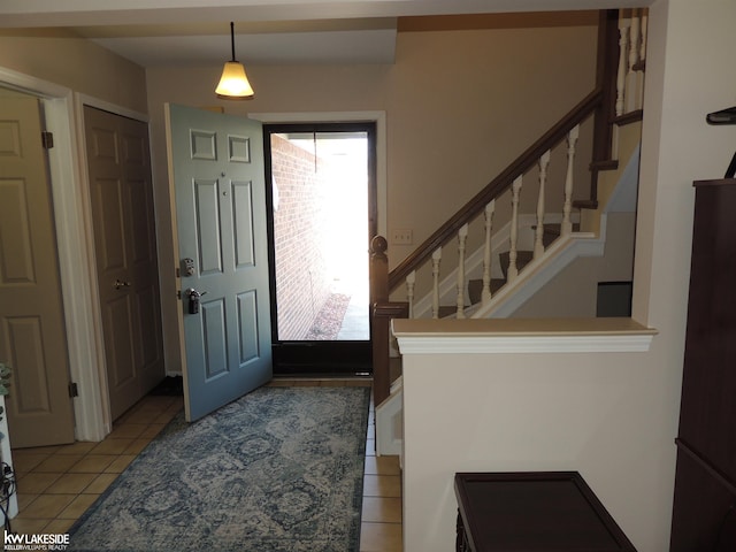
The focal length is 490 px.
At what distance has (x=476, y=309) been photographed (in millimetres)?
2904

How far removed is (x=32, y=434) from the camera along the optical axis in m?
2.89

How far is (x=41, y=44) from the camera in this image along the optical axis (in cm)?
254

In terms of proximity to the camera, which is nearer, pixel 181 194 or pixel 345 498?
pixel 345 498

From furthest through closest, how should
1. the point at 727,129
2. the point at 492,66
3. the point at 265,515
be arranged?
the point at 492,66
the point at 265,515
the point at 727,129

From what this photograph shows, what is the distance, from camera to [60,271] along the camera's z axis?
2807 millimetres

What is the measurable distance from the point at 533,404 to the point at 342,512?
44.4 inches

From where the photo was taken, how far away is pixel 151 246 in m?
3.70

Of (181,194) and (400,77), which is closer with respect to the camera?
(181,194)

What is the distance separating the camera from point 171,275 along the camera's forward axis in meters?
3.80

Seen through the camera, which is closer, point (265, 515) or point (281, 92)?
point (265, 515)

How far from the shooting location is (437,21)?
349 cm

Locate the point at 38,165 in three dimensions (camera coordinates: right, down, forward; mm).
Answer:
(-1778, -599, 2654)

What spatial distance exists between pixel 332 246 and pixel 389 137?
3.66 feet

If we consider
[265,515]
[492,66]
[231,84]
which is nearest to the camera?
[265,515]

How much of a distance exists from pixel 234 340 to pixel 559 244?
223 centimetres

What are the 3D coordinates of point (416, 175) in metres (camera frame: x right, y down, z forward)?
(0.36, -0.75, 3.66)

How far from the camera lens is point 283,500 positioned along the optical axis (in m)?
2.37

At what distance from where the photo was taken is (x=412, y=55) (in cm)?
354

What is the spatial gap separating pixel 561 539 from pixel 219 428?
2.33m

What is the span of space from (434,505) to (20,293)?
2.50m

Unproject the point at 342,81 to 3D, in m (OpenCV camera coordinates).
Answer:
(-0.19, -1.42, 3.57)

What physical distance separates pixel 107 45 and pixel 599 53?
2.89 m
